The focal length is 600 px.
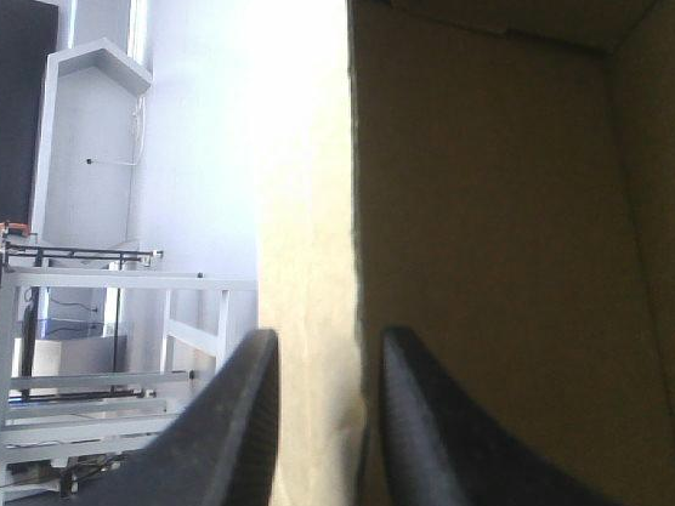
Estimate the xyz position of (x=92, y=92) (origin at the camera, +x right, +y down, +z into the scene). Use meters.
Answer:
(-2.055, -1.350, 4.964)

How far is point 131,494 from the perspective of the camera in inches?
2.65

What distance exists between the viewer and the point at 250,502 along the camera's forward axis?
0.09 meters

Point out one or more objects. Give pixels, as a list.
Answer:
- board [489,256]

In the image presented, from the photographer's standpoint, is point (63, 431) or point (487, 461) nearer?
point (487, 461)

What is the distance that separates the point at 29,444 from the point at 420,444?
3.14 metres

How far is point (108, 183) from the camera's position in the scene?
5.04 metres

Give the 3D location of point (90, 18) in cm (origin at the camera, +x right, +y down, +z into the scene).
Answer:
(-202.1, -192.1, 480.3)

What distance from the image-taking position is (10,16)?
4351 mm

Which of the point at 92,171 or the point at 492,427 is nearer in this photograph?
the point at 492,427

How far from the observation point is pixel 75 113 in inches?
191.90

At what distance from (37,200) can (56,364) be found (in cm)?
143.2

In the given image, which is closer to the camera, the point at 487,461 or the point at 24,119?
the point at 487,461

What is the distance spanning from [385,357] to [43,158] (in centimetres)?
503.4

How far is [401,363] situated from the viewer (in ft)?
0.33

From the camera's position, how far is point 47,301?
17.034ft

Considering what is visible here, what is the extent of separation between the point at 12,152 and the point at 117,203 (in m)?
0.92

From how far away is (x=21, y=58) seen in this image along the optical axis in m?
4.42
